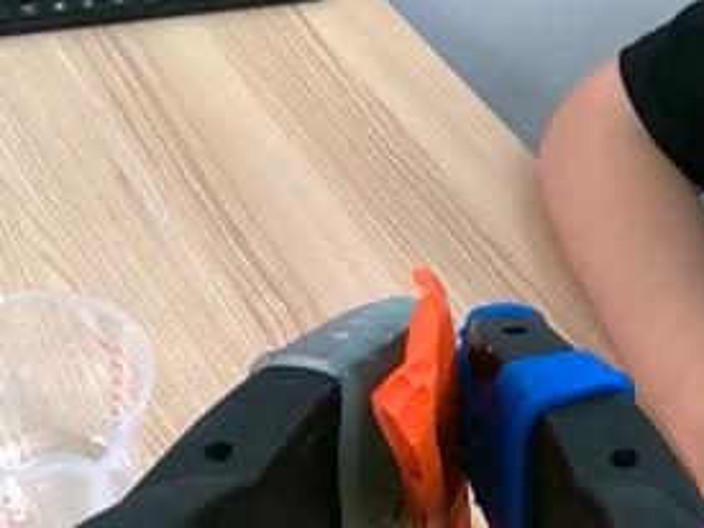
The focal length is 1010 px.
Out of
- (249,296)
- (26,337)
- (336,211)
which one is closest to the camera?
(26,337)

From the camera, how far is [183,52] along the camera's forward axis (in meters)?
0.733

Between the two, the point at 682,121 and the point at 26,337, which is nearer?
the point at 26,337

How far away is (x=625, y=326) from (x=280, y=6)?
0.396 metres

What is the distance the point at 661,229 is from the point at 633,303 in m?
0.049

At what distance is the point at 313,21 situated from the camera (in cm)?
78.0

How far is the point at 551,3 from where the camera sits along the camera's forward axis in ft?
2.976

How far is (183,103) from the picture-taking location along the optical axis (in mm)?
692

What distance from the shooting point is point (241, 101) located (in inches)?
27.59

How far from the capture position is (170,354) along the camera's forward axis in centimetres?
54.1

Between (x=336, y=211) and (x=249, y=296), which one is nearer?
(x=249, y=296)

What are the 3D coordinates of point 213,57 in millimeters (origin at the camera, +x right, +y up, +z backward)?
(-93, 142, -734)

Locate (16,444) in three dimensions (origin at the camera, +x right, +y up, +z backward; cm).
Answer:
(-15.2, -8.4, -49.4)

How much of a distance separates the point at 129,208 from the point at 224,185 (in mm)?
58

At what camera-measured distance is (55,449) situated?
1.614 feet

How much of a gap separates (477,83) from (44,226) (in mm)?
505

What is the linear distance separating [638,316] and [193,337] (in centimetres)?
23.7

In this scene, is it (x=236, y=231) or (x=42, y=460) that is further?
(x=236, y=231)

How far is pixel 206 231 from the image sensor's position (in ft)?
1.998

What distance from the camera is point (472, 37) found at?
95.1 cm

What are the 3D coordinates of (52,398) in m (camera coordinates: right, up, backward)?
(-0.132, -0.061, -0.479)

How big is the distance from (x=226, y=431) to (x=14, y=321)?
375 millimetres

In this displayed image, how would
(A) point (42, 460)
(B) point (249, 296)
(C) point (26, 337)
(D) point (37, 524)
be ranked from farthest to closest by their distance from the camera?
(B) point (249, 296), (A) point (42, 460), (C) point (26, 337), (D) point (37, 524)
